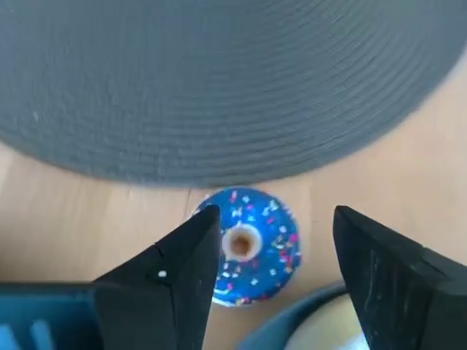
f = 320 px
Measured at the fingertips, my distance to the blue-iced sprinkled donut at (260, 252) is 0.018 m.
